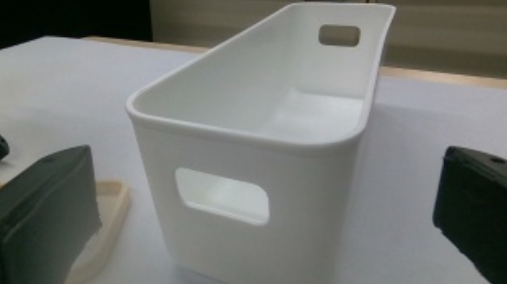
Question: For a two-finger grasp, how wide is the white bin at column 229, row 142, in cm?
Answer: 9.3 cm

